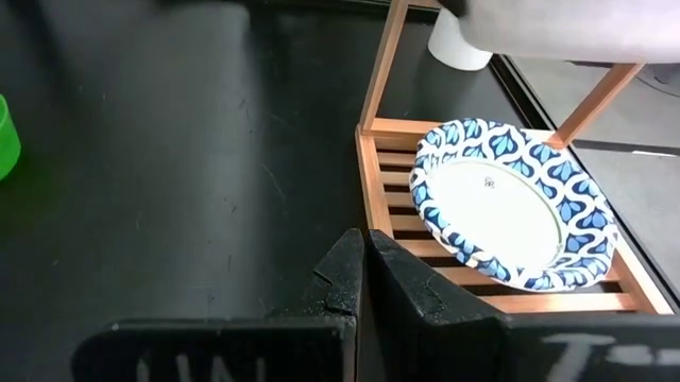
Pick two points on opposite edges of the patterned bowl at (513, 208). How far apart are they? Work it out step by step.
Real size ~ 17.2 cm
Edges: (416, 156), (610, 261)
Apparent size = sqrt((610 - 416)**2 + (261 - 156)**2) = 221 px
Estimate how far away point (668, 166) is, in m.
2.048
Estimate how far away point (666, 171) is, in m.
2.003
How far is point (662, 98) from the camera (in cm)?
258.1
